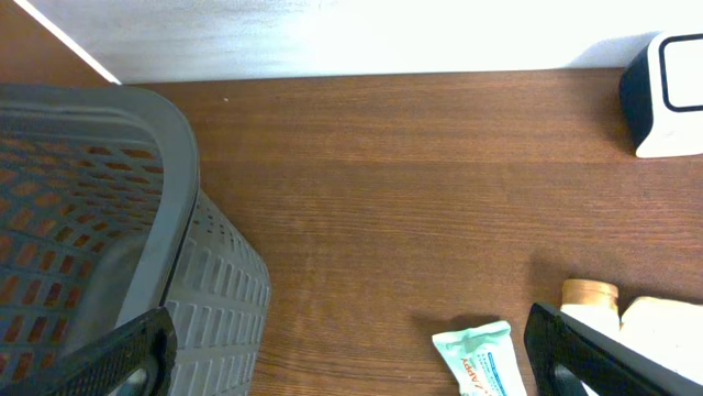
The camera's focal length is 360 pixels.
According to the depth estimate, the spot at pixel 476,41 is 481 mm from the camera.
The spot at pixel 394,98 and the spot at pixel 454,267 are 259 mm apart.
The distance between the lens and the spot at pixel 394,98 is 527 mm.
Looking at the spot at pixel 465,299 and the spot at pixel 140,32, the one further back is the spot at pixel 140,32.
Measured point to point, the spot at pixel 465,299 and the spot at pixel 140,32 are 575 mm apart.
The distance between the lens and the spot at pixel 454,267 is 426 mm.
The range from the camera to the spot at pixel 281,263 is 458 mm.
